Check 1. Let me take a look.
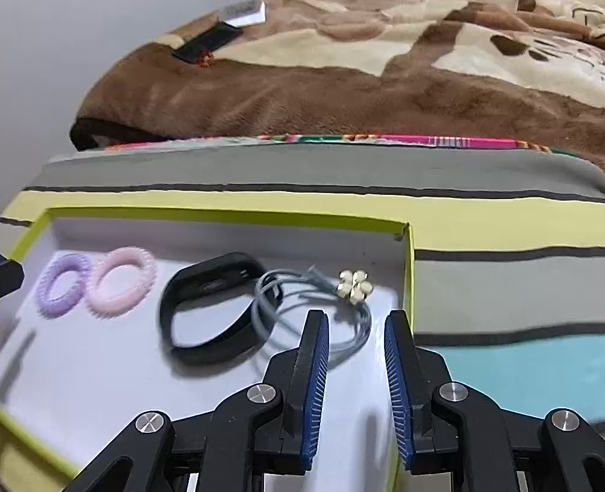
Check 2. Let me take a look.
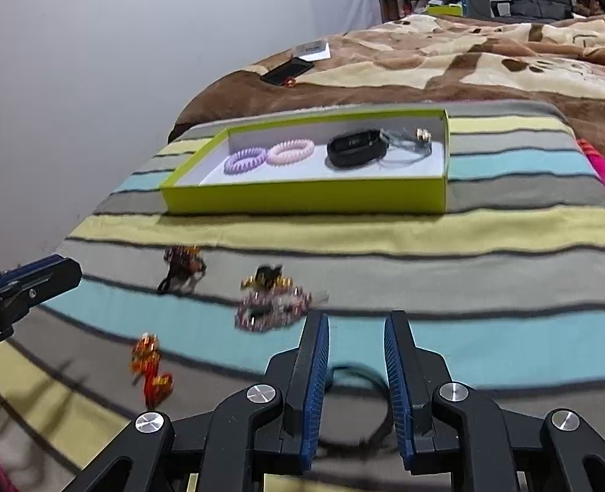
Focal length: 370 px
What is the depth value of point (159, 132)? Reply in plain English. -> Depth: 159.2 cm.
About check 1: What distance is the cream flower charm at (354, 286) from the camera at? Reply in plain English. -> I'd say 17.2 cm.
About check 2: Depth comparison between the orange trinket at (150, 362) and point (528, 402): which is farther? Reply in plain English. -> I think the orange trinket at (150, 362).
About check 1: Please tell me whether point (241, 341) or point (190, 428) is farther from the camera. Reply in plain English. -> point (241, 341)
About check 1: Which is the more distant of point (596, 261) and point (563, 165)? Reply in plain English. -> Point (563, 165).
